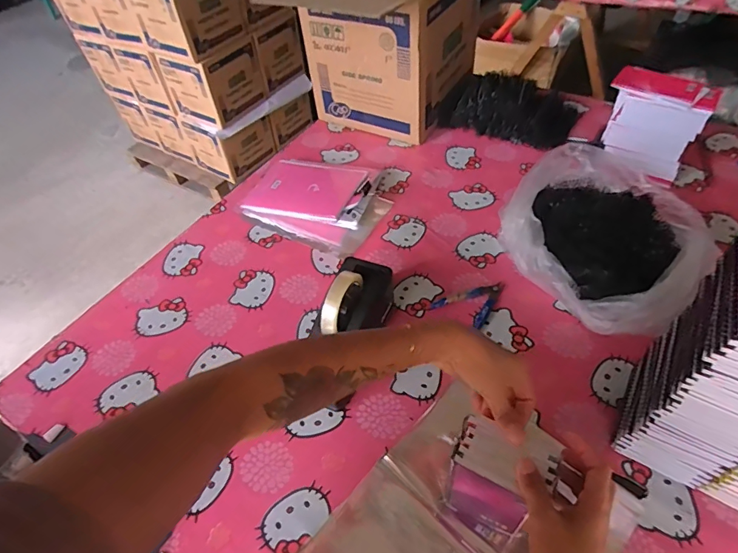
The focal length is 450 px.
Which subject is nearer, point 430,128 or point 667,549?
point 667,549

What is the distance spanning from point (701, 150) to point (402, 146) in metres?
0.632

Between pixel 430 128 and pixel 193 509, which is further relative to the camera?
pixel 430 128

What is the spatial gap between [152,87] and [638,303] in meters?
2.471

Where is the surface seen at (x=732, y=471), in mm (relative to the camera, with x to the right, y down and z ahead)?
(381, 205, 472)

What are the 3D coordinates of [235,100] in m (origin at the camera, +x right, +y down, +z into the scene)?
(-0.636, -0.838, 2.129)

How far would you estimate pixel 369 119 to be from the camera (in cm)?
106.2

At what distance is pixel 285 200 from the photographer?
91.2 centimetres

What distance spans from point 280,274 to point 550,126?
682 mm

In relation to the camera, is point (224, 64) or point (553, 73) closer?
point (224, 64)

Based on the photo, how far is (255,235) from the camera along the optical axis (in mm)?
868

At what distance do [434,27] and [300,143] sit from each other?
1.256ft

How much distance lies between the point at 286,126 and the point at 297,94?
17.7 centimetres

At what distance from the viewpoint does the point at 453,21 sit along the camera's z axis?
0.960 meters

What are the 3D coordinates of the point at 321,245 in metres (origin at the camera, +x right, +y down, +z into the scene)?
(-0.090, -0.059, 0.838)

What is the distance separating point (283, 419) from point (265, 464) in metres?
0.236

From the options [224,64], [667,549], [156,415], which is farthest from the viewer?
[224,64]

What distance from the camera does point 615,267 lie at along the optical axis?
2.152ft

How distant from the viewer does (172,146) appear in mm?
2507

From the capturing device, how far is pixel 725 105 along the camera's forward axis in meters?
2.077

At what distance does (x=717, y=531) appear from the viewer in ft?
1.628

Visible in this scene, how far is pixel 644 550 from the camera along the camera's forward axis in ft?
1.608

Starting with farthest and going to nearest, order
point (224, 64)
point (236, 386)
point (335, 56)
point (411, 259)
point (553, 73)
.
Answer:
1. point (553, 73)
2. point (224, 64)
3. point (335, 56)
4. point (411, 259)
5. point (236, 386)
